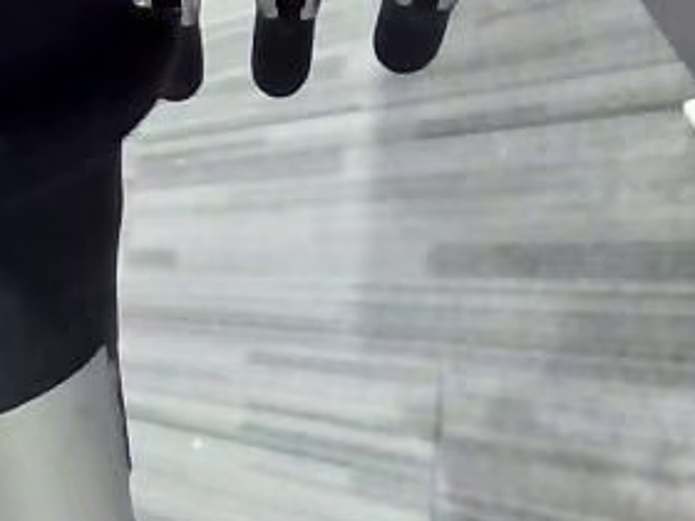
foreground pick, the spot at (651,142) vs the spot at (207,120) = The spot at (651,142)
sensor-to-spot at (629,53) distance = 643 mm
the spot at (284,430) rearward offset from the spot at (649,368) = 177 mm
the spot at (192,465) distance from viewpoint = 846 mm
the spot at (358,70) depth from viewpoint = 787 mm
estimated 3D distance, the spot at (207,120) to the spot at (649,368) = 553 mm
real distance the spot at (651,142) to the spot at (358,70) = 291 mm
